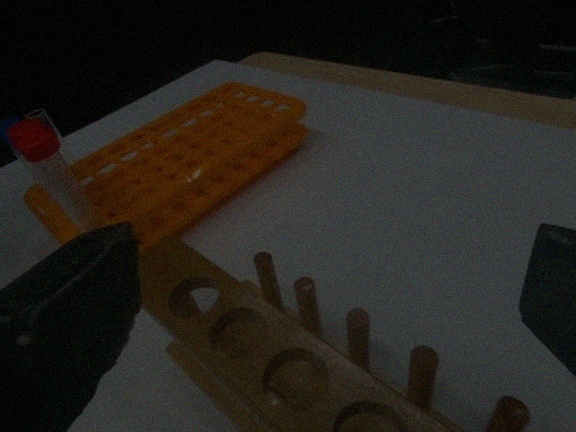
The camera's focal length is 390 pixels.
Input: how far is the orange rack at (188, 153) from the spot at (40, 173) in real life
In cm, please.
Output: 12.1 centimeters.
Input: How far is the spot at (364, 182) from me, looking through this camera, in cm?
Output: 34.4 centimeters.
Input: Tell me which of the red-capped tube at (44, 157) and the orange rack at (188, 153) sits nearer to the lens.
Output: The red-capped tube.
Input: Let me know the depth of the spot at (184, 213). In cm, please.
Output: 32.1 centimeters.
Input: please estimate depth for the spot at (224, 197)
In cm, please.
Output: 36.1 centimeters.
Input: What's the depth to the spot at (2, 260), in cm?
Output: 34.6 centimeters.
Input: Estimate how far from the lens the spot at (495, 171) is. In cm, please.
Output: 32.6 centimeters.
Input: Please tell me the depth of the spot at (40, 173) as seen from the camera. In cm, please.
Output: 23.9 centimeters.
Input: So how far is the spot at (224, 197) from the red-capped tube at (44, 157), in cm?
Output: 15.7 centimeters.
